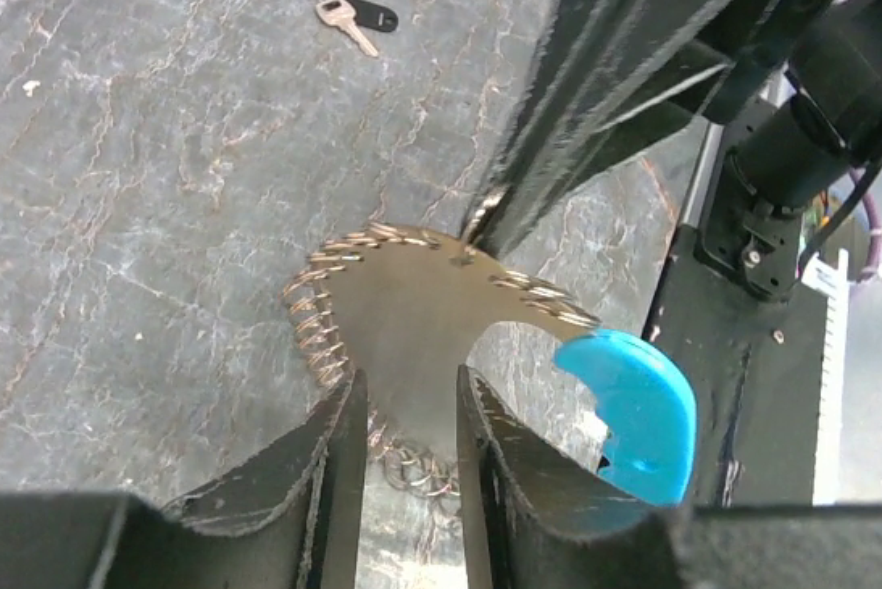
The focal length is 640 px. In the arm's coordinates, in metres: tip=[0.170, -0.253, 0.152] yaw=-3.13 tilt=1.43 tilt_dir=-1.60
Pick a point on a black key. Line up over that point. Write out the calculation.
Black key: at (374, 16)
Where the gripper would land: (329, 518)
Offset right in the picture ~ 0.006 m
Offset up in the picture ~ 0.327 m
Picture right, in the arm's axes = (cos(yaw), sin(yaw)) = (cos(-3.13), sin(-3.13)) = (-1.000, -0.012)
Picture up, in the arm's axes = (-sin(yaw), cos(yaw)) = (0.012, -1.000)
Move = offset right * picture right + offset up * picture up = 0.006 * (-1.000, -0.012) + 0.327 * (0.012, -1.000) = (-0.002, -0.327) m
Target = tip + move = (0.170, -0.253) + (-0.002, -0.327) = (0.168, -0.580) m
Distance to move = sqrt((-0.002)**2 + (-0.327)**2) = 0.327 m
Lined up to begin with (within 0.02 m)? 0.327 >= 0.02, so no
